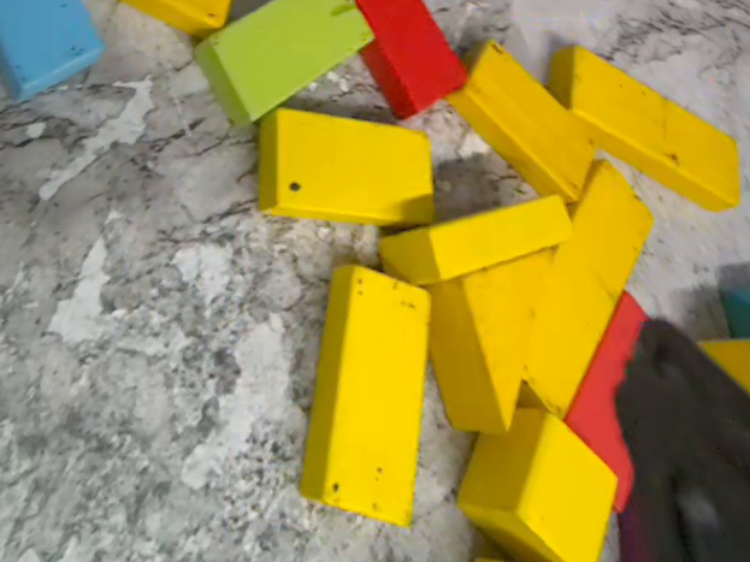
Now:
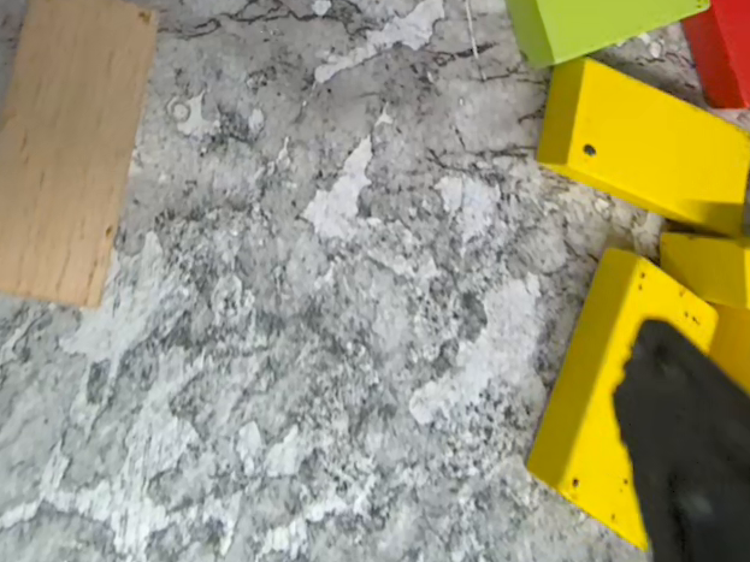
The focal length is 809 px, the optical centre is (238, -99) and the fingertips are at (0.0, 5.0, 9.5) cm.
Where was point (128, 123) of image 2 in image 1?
out of view
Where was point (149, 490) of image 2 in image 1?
out of view
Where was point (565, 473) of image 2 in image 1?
[326, 483]
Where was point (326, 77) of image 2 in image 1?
[51, 193]
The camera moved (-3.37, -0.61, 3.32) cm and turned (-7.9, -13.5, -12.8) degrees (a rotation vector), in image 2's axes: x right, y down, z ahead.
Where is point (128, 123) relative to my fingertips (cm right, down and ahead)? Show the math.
Match in image 1: out of view, so can't triangulate
Depth ≈ 17.3 cm
Right of the camera ≈ -2.4 cm
Down from the camera ≈ 4.5 cm
Offset = (right, down, depth) - fingertips = (-2.4, 4.5, 17.3) - (0.0, 5.0, 9.5) = (-2.4, -0.5, 7.8) cm
Between the fingers? no
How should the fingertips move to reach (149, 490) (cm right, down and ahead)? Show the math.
Match in image 1: out of view, so can't triangulate
Depth ≈ 18.4 cm
Right of the camera ≈ -2.0 cm
Down from the camera ≈ 12.6 cm
Offset = (right, down, depth) - fingertips = (-2.0, 12.6, 18.4) - (0.0, 5.0, 9.5) = (-2.0, 7.6, 8.9) cm
Between the fingers? no
